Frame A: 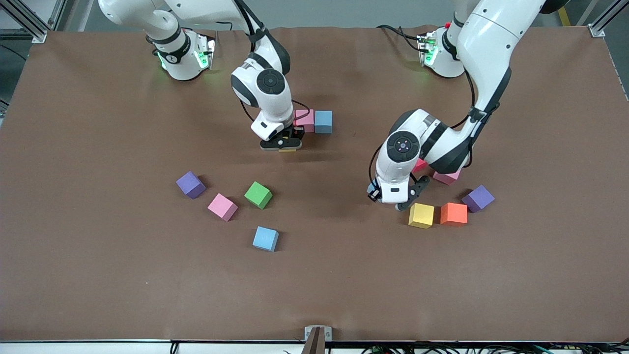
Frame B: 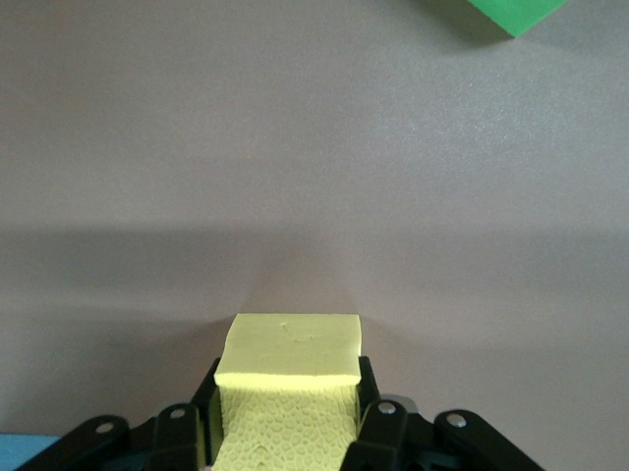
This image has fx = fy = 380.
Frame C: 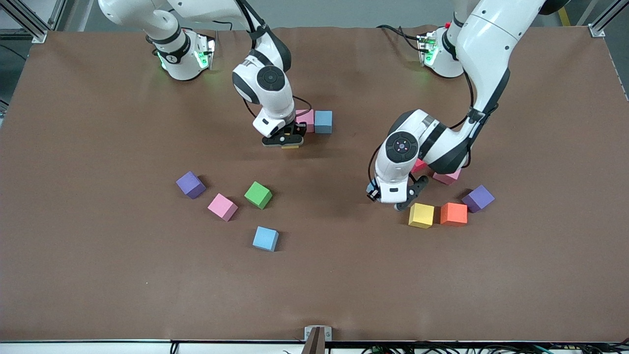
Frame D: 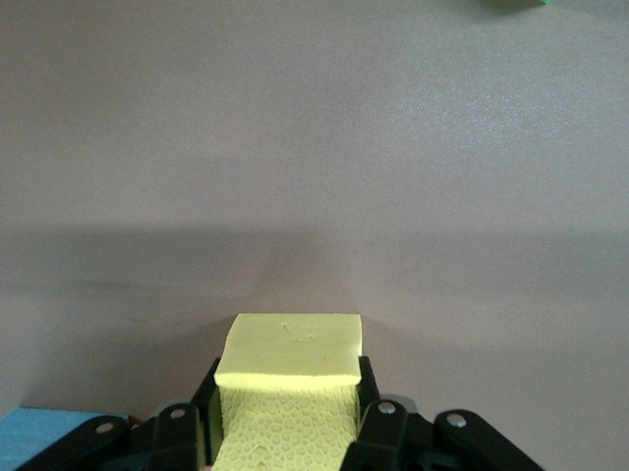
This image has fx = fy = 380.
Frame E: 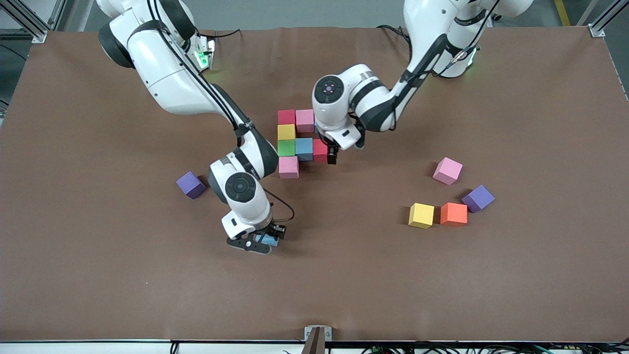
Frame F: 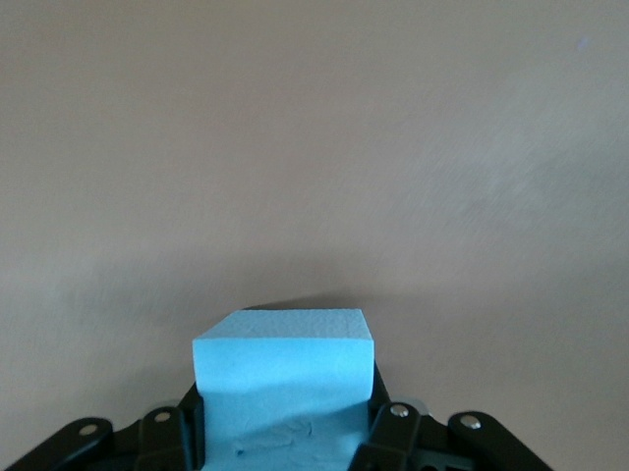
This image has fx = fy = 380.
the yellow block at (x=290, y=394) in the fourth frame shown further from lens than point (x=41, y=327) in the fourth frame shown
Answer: nope
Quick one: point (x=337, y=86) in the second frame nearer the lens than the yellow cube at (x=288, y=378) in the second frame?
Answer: nope
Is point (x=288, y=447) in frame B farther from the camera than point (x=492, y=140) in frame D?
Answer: nope
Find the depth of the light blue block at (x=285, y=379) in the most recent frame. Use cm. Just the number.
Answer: 12.0
